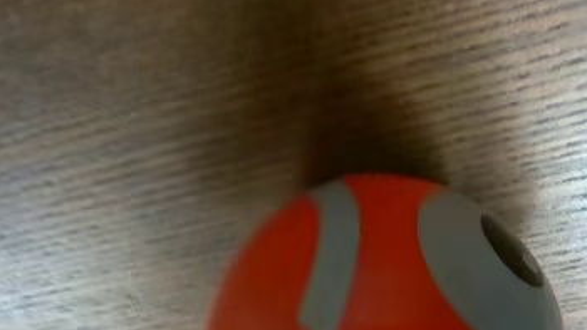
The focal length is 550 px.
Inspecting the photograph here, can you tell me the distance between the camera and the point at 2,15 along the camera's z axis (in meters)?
0.102

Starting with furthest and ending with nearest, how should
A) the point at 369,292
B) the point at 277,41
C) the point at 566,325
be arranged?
the point at 566,325 → the point at 277,41 → the point at 369,292

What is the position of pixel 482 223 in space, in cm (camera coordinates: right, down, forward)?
(2.8, 0.9, 7.7)

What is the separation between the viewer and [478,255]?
0.071 metres

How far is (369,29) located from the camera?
0.096 metres

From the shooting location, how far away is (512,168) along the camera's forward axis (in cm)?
10.5

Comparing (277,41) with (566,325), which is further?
(566,325)

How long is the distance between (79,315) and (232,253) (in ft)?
0.139

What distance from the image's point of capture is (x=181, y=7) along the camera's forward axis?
98 millimetres

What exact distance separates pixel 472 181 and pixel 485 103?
1.7cm

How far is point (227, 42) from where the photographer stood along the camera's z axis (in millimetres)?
100

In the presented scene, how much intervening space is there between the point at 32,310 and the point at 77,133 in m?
0.050

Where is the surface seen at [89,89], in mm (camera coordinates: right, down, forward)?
(-38, -14, 106)

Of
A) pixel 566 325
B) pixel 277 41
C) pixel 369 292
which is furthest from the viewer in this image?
pixel 566 325

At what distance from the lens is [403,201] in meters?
0.077

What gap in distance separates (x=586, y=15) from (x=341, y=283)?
0.065m

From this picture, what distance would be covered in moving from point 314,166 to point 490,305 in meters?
0.050

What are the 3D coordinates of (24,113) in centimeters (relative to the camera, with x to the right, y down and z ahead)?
(-5.1, -1.0, 11.0)

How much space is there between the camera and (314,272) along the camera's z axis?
0.071m

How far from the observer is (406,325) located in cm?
6.4

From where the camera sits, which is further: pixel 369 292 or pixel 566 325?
pixel 566 325
